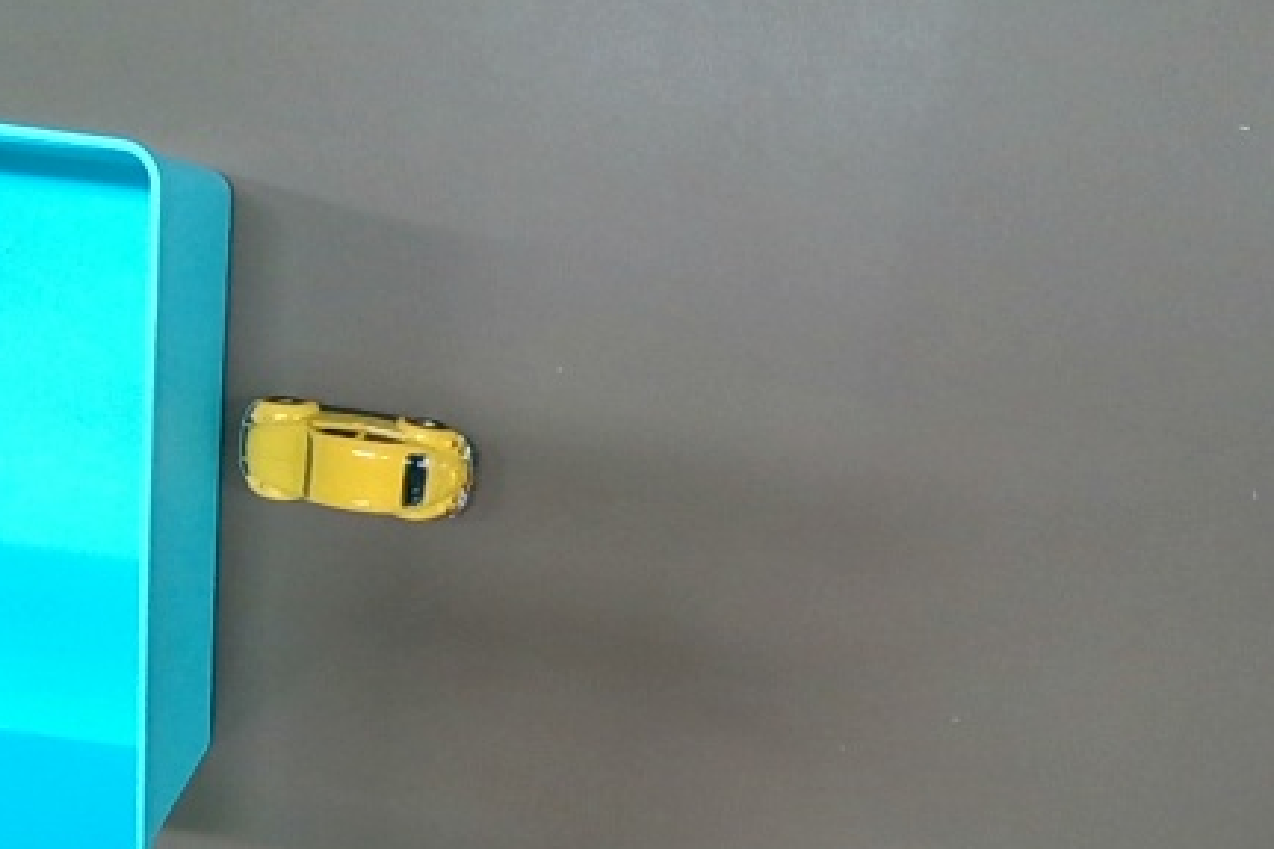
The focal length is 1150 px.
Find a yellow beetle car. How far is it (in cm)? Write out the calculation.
Pixel: (368, 462)
Edge pixels: (240, 442), (473, 477)
Span in pixels = √((473 - 240)² + (477 - 442)²) = 236 px
True span ≈ 11.2 cm
Depth = focal length · true span / span in pixels = 1150 · 11.2 / 236 = 54.6 cm
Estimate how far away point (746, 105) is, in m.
0.516
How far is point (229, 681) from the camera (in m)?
0.595
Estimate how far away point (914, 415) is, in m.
0.545
